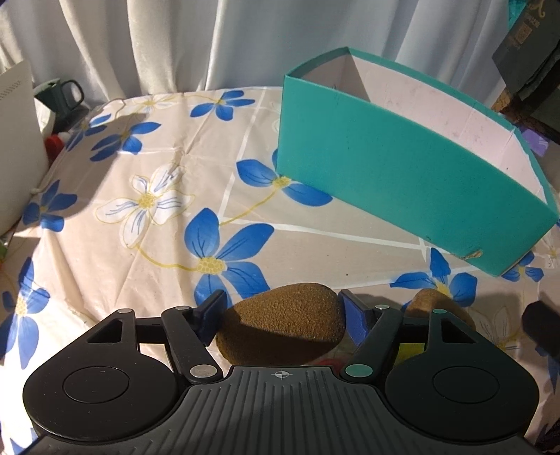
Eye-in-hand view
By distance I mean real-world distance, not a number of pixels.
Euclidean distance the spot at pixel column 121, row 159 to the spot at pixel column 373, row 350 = 33.4cm
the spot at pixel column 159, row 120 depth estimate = 33.8cm
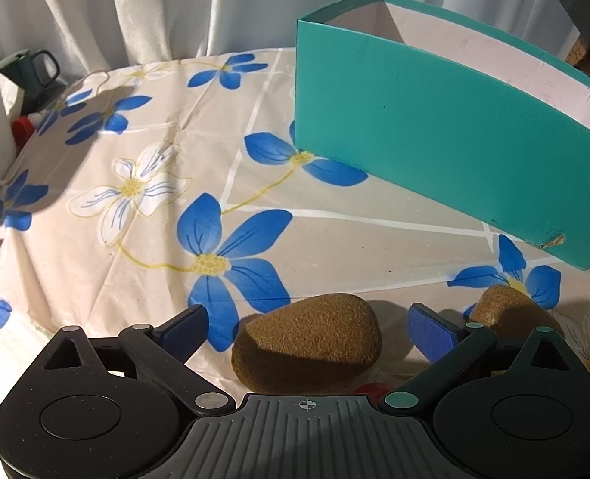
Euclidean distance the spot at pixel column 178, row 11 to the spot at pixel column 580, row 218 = 49.0cm
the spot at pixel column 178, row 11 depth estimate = 32.7cm
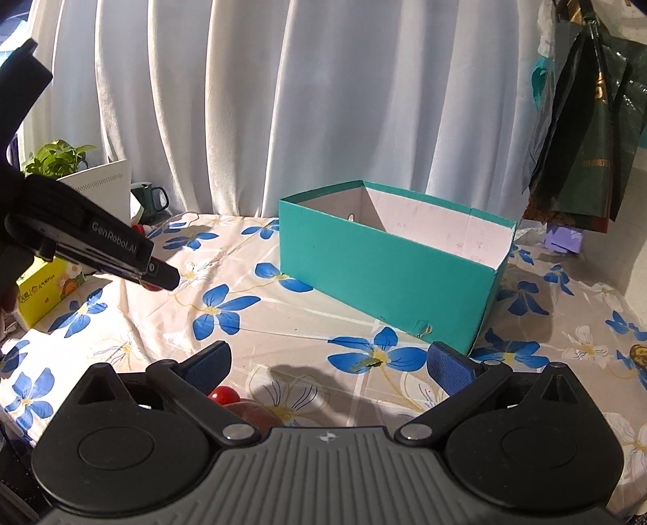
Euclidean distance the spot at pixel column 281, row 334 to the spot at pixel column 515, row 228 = 35.5cm
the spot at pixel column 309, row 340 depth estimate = 31.7cm
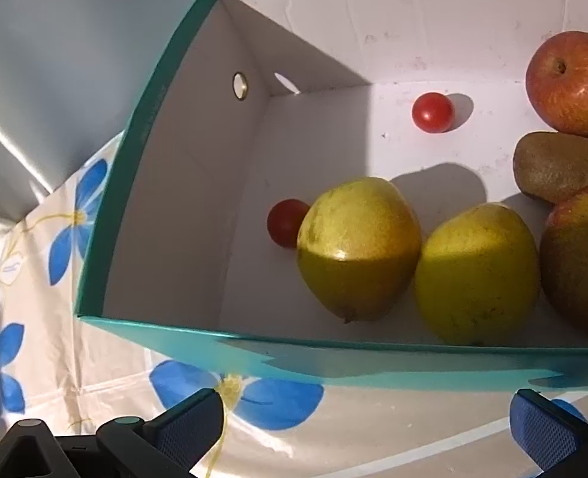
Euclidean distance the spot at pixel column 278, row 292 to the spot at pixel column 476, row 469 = 14.3cm
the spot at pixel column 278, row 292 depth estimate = 25.3cm
